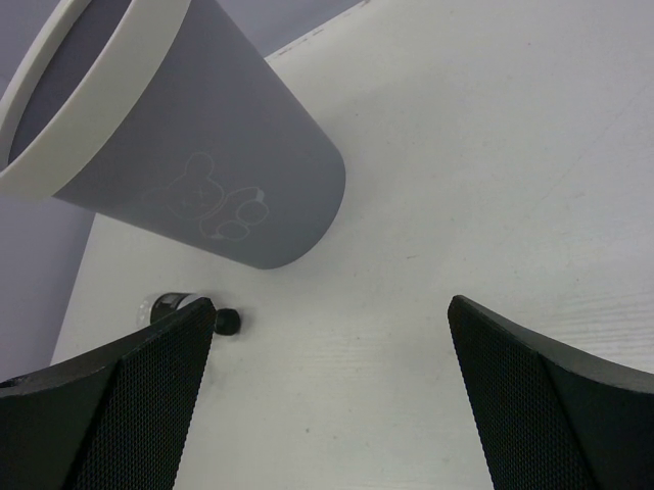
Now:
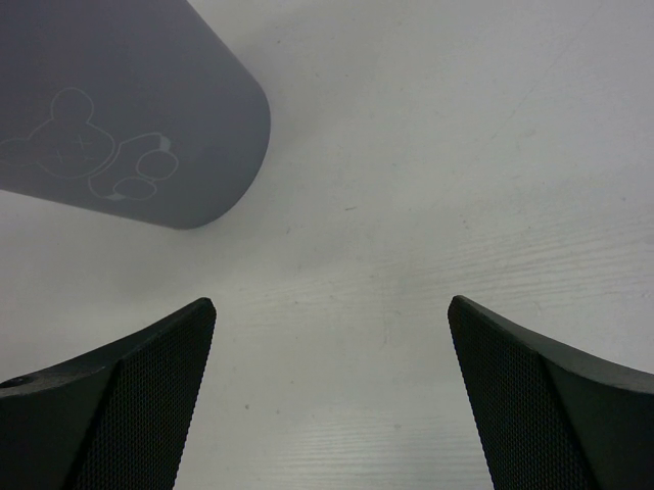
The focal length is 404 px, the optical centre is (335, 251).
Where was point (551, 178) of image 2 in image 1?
[599, 235]
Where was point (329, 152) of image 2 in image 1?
[395, 207]
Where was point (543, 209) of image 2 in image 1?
[590, 263]
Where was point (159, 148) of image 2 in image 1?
[255, 199]
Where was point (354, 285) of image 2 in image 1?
[411, 325]
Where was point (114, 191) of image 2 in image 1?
[217, 232]
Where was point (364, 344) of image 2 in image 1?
[418, 379]
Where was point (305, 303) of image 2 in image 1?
[366, 339]
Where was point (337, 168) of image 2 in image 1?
[401, 221]
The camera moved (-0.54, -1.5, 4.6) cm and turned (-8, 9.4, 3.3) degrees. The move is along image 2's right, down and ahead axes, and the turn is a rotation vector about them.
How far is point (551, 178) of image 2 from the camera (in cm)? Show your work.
Same point in image 1: (599, 235)
Lens distortion: small
Corrected for the turn = (599, 235) rotated by (8, -9.4, -3.3) degrees = (514, 169)
Shift in x = 514 - 551 = -37 px
Pixels from centre = 514 - 335 = 179 px
Depth = (focal length * move right - pixels from centre * move ahead) / shift = (404 * (-0.54) - 179 * 4.6) / (-37) = (-218.16 - 823.4) / (-37) = -1041.56 / (-37) = 28.2 cm
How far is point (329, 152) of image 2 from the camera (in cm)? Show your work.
Same point in image 1: (395, 207)
Lens distortion: small
Corrected for the turn = (395, 207) rotated by (8, -9.4, -3.3) degrees = (325, 148)
Shift in x = 325 - 329 = -4 px, too small to triangulate
Depth: about 36.7 cm
